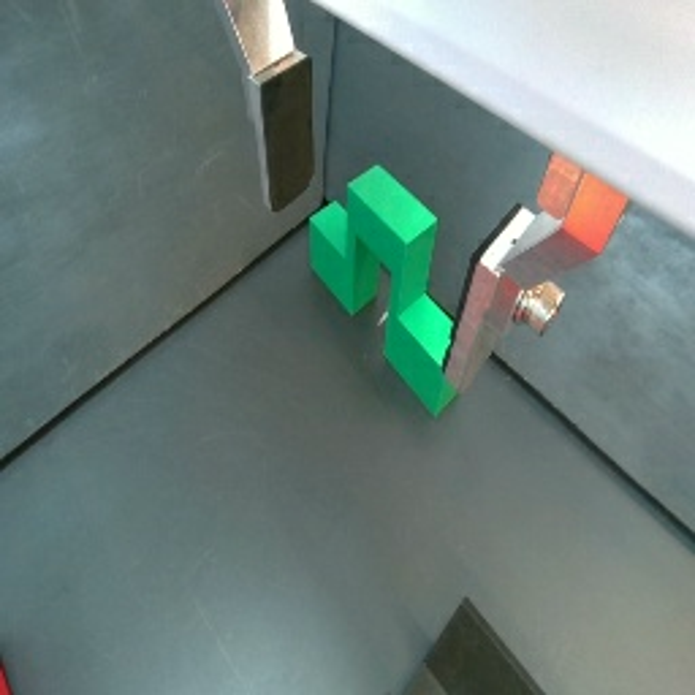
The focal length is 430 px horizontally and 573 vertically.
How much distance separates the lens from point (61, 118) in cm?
31.4

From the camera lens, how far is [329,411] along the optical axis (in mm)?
335

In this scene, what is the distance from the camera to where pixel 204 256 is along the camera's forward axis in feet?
1.23

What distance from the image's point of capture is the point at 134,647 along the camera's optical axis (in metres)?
0.26

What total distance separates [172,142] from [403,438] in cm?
26.5

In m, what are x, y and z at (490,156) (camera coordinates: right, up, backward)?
(0.127, 0.123, -0.357)

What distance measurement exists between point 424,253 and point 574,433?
16.0cm

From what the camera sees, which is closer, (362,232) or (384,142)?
(362,232)

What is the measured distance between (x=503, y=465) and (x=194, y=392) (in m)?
0.24

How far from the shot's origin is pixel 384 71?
1.339 feet

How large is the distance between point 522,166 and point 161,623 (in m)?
0.36

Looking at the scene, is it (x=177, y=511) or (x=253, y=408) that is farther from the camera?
(x=253, y=408)

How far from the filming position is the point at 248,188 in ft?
1.29

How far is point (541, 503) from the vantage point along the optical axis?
0.991ft

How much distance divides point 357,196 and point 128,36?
21.3 centimetres

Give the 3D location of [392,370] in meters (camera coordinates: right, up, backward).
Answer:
(0.044, -0.012, -0.354)

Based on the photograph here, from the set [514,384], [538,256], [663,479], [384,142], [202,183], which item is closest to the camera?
[538,256]

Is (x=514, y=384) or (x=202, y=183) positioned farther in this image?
(x=202, y=183)

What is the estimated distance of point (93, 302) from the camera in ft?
1.08

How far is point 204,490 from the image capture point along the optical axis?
0.30 metres

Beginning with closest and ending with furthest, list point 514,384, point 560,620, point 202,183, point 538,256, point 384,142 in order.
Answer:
point 538,256
point 560,620
point 514,384
point 202,183
point 384,142

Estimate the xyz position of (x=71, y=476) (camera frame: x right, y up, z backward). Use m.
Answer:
(-0.195, -0.069, -0.307)

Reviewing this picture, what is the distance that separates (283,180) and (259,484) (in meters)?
0.19
